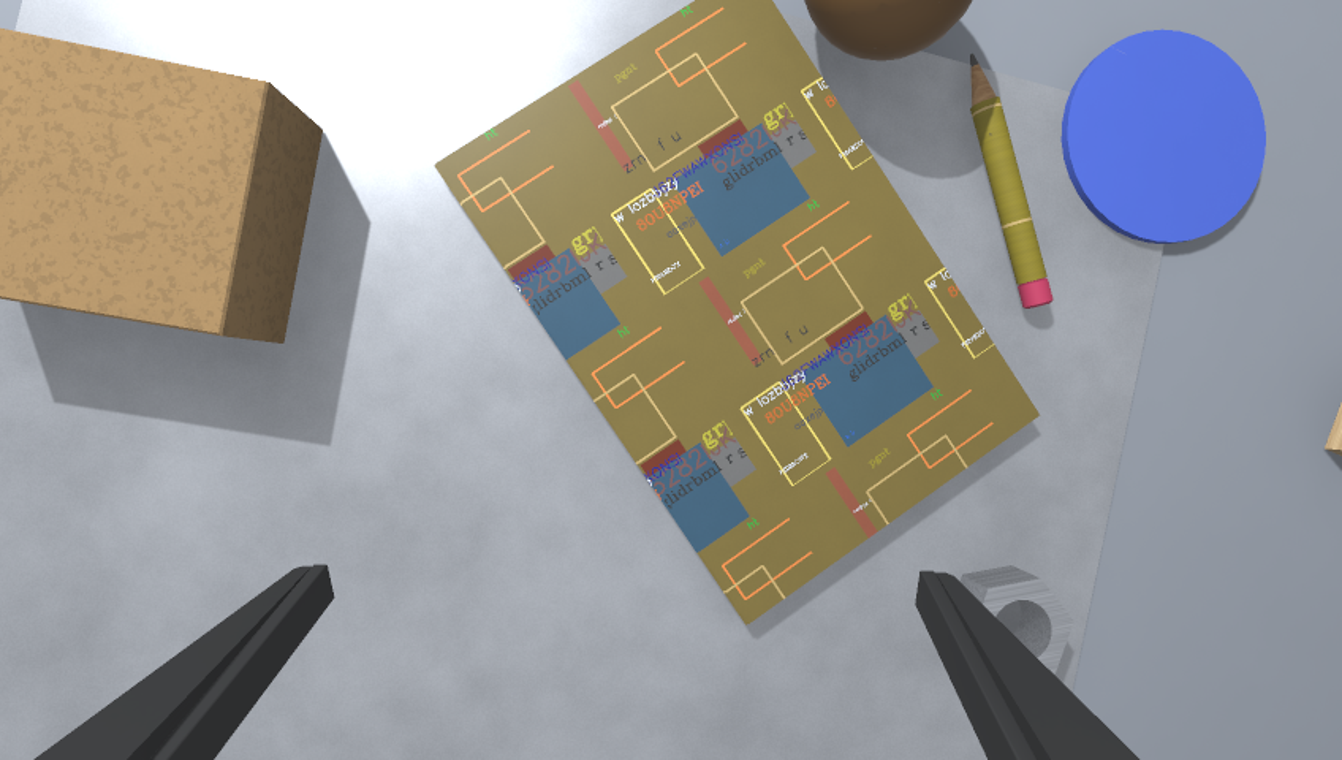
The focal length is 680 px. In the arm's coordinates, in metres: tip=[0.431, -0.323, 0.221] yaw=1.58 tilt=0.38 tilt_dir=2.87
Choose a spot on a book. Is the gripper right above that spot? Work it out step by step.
Book: at (739, 293)
Going straight down, the gripper lands at: (615, 458)
Error right in the picture ≈ 0.050 m
Error up in the picture ≈ 0.067 m
Picture right, in the arm's axes = (cos(yaw), sin(yaw)) = (cos(1.58), sin(1.58)) = (-0.009, 1.000)
Picture up, in the arm's axes = (-sin(yaw), cos(yaw)) = (-1.000, -0.009)
Move = error right × picture right + error up × picture up = 0.050 × (-0.009, 1.000) + 0.067 × (-1.000, -0.009) = (-0.067, 0.049) m
New position = tip + move = (0.431, -0.323) + (-0.067, 0.049) = (0.364, -0.274) m
Distance to move = √((-0.067)² + 0.049²) = 0.083 m
Lined up (within 0.02 m)? 0.083 ≥ 0.02, so no
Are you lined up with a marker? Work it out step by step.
Marker: at (1008, 192)
Going straight down, the gripper lands at: (615, 458)
Error right in the picture ≈ 0.161 m
Error up in the picture ≈ 0.111 m
Picture right, in the arm's axes = (cos(yaw), sin(yaw)) = (cos(1.58), sin(1.58)) = (-0.009, 1.000)
Picture up, in the arm's axes = (-sin(yaw), cos(yaw)) = (-1.000, -0.009)
Move = error right × picture right + error up × picture up = 0.161 × (-0.009, 1.000) + 0.111 × (-1.000, -0.009) = (-0.112, 0.160) m
New position = tip + move = (0.431, -0.323) + (-0.112, 0.160) = (0.319, -0.163) m
Distance to move = √((-0.112)² + 0.160²) = 0.195 m
Lined up (within 0.02 m)? 0.195 ≥ 0.02, so no
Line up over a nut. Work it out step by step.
Nut: at (1035, 613)
Going straight down, the gripper lands at: (615, 458)
Error right in the picture ≈ 0.173 m
Error up in the picture ≈ -0.064 m
Picture right, in the arm's axes = (cos(yaw), sin(yaw)) = (cos(1.58), sin(1.58)) = (-0.009, 1.000)
Picture up, in the arm's axes = (-sin(yaw), cos(yaw)) = (-1.000, -0.009)
Move = error right × picture right + error up × picture up = 0.173 × (-0.009, 1.000) + (-0.064) × (-1.000, -0.009) = (0.062, 0.174) m
New position = tip + move = (0.431, -0.323) + (0.062, 0.174) = (0.493, -0.149) m
Distance to move = √(0.062² + 0.174²) = 0.185 m
Already lined up (within 0.02 m)? 0.185 ≥ 0.02, so no
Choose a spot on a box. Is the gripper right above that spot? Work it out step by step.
Box: at (151, 189)
Going straight down, the gripper lands at: (615, 458)
Error right in the picture ≈ -0.151 m
Error up in the picture ≈ 0.092 m
Picture right, in the arm's axes = (cos(yaw), sin(yaw)) = (cos(1.58), sin(1.58)) = (-0.009, 1.000)
Picture up, in the arm's axes = (-sin(yaw), cos(yaw)) = (-1.000, -0.009)
Move = error right × picture right + error up × picture up = -0.151 × (-0.009, 1.000) + 0.092 × (-1.000, -0.009) = (-0.091, -0.152) m
New position = tip + move = (0.431, -0.323) + (-0.091, -0.152) = (0.340, -0.475) m
Distance to move = √((-0.091)² + (-0.152)²) = 0.177 m
Lined up (within 0.02 m)? 0.177 ≥ 0.02, so no
